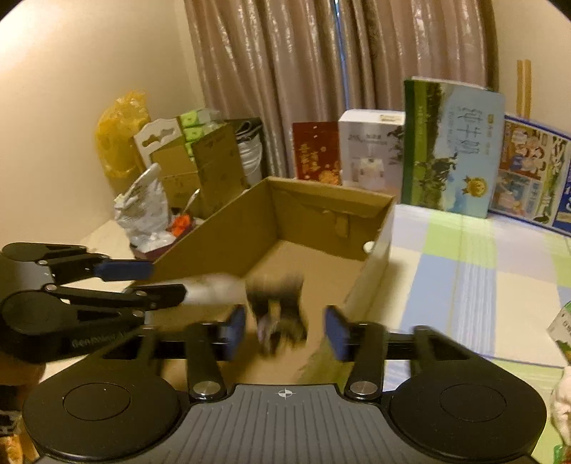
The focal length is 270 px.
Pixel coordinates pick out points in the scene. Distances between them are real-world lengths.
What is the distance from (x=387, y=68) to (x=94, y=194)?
1769 mm

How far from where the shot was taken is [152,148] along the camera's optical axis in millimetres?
1225

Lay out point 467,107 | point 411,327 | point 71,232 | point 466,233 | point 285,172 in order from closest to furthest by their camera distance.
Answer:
point 411,327
point 467,107
point 466,233
point 71,232
point 285,172

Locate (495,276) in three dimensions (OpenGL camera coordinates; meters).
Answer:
(0.355, -0.051, -0.345)

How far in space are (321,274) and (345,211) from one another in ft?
0.36

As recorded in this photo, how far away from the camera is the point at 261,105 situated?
4.837 ft

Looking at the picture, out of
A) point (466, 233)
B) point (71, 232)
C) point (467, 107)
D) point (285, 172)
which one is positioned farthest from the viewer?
point (285, 172)

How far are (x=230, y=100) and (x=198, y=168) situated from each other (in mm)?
884

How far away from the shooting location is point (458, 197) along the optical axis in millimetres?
467

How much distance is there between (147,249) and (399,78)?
143.9 centimetres

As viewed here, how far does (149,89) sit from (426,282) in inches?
72.75

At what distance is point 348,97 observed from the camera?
125.6 cm

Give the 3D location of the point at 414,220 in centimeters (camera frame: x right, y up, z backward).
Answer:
(26.3, 5.4, -49.8)

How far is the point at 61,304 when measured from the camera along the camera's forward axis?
0.10 metres

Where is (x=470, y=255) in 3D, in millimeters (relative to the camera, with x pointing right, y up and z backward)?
(332, -16, -394)

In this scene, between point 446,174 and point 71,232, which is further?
point 71,232

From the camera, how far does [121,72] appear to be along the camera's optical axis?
1133mm

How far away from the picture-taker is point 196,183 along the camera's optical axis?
3.626 ft

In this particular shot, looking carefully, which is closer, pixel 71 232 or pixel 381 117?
pixel 381 117

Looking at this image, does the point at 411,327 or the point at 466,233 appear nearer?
the point at 411,327

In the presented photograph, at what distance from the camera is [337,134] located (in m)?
0.54

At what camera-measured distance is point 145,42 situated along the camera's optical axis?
1.17 metres

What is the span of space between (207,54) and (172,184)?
110.2 centimetres
